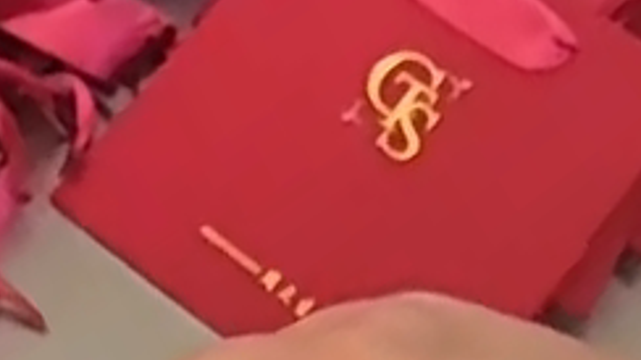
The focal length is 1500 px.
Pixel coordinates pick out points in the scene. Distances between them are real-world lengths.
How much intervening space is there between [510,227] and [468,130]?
1.23 inches

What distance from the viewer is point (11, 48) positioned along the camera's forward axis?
0.466m

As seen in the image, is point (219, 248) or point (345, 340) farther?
point (219, 248)

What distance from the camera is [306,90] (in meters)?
0.458

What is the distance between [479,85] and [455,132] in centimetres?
1.6

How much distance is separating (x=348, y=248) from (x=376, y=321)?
18.9 centimetres

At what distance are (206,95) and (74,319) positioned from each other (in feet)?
0.265

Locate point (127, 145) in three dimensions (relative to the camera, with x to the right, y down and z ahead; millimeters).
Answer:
(-60, -11, 460)

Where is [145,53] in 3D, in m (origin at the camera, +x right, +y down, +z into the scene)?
(-0.056, -0.041, 0.481)

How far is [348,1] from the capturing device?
0.461m

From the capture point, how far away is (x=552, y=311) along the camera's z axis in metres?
0.427

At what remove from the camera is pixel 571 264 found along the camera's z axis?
0.428m

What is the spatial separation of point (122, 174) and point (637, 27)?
159 mm

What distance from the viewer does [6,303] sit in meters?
0.430

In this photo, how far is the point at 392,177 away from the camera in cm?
44.3

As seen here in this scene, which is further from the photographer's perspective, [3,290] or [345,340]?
[3,290]

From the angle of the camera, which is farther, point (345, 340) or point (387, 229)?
point (387, 229)

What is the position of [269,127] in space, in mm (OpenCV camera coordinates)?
(-16, -16, 458)

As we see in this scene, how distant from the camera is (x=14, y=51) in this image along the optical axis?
467 mm

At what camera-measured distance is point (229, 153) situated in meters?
0.455

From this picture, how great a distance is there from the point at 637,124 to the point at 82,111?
170 millimetres
